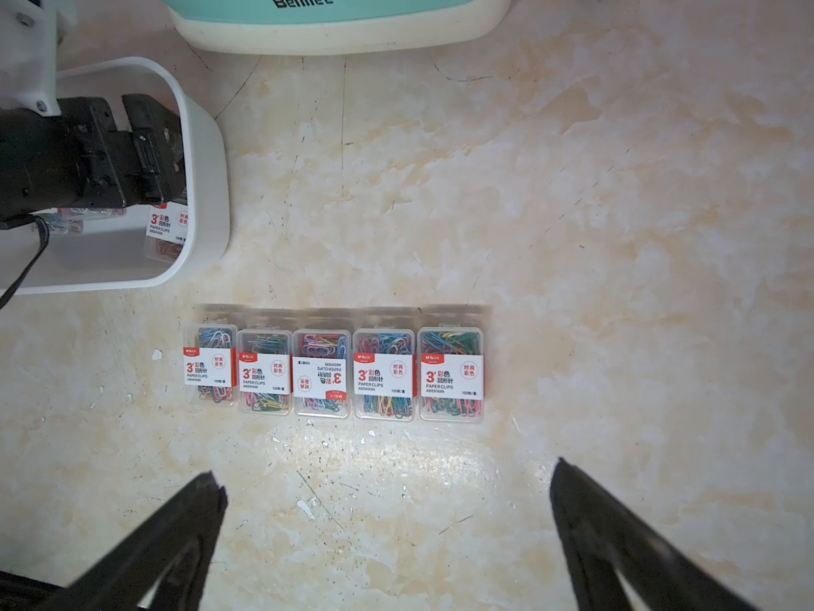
how far r the fingers from the white rounded plastic storage box at column 97, row 259
About 40.2 cm.
